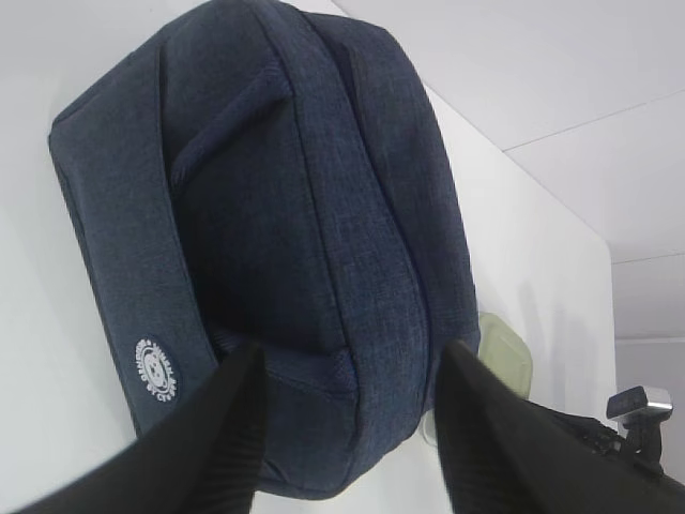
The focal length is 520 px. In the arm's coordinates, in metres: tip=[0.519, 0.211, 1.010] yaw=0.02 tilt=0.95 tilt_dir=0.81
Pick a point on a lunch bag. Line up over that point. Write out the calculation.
Lunch bag: pixel (289, 246)
Going straight down, the gripper lands at: (32, 374)
Gap right in the image ≈ 0.034 m
Gap up in the image ≈ 0.047 m
Image right, in the arm's axes = (cos(yaw), sin(yaw)) = (cos(0.02), sin(0.02)) = (1.000, 0.020)
Image up, in the arm's axes = (-sin(yaw), cos(yaw)) = (-0.020, 1.000)
Move = gap right · image right + gap up · image up = 0.034 · (1.000, 0.020) + 0.047 · (-0.020, 1.000) = (0.033, 0.048) m
Target = tip + move = (0.519, 0.211) + (0.033, 0.048) = (0.552, 0.259) m
Length of the move = √(0.033² + 0.048²) = 0.058 m
Lined up before the move (within 0.02 m)? 0.058 ≥ 0.02, so no
